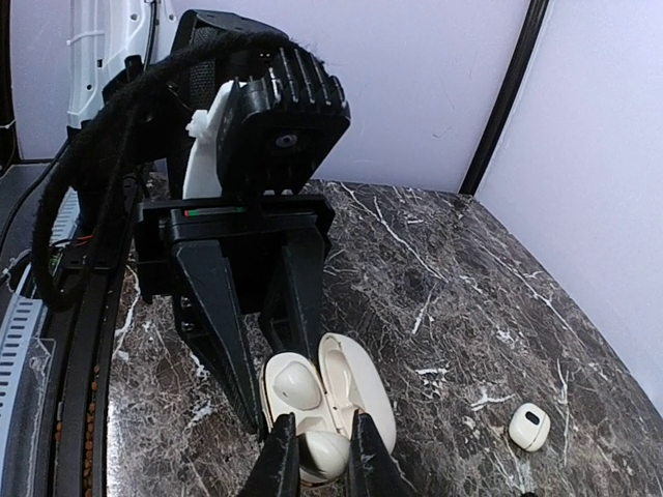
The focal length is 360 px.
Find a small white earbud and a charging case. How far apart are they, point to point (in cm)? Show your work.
Small white earbud: pixel (295, 385), depth ≈ 11.5 cm
Charging case: pixel (327, 398), depth ≈ 11.6 cm
Difference in the image plane ≈ 1.2 cm
Depth difference = 11.6 - 11.5 = 0.1 cm
Distance = √(difference in the image plane² + depth difference²) = √(1.2² + 0.1²) = 1.2 cm
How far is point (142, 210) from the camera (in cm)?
14.2
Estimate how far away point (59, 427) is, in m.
0.211
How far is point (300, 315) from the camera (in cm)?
14.2
